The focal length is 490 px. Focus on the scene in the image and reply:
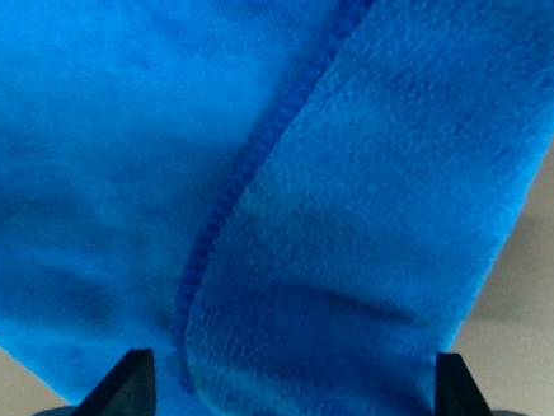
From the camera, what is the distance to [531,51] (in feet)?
0.307

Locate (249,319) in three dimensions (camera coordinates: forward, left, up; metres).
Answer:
(0.153, 0.008, -0.034)

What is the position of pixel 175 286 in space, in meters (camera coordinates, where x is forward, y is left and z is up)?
(0.162, 0.032, -0.025)

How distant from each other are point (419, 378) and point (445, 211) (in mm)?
58

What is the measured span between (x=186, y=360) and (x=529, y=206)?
0.118 metres

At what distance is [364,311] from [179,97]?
0.079m

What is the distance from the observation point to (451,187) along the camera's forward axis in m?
0.116

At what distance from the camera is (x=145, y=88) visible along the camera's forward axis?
0.404ft

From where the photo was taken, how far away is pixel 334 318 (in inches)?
5.86

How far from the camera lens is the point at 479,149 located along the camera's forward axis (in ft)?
0.356

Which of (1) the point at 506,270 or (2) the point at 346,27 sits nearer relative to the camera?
(2) the point at 346,27

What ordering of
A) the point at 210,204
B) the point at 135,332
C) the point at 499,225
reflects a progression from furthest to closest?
the point at 135,332 → the point at 210,204 → the point at 499,225

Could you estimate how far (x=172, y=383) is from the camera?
0.591 ft

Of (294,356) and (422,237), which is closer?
(422,237)

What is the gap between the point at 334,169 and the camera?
12.2cm

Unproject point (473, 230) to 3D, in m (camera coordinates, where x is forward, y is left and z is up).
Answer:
(0.122, -0.050, -0.006)

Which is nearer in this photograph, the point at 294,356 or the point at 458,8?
the point at 458,8

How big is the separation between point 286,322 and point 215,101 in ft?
0.230

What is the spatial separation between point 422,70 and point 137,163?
0.264 ft

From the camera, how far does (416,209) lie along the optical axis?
0.123 meters

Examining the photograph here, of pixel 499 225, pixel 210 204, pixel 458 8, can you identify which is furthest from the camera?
pixel 210 204

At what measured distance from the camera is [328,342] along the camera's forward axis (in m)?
0.151

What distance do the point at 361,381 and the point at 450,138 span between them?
0.269ft
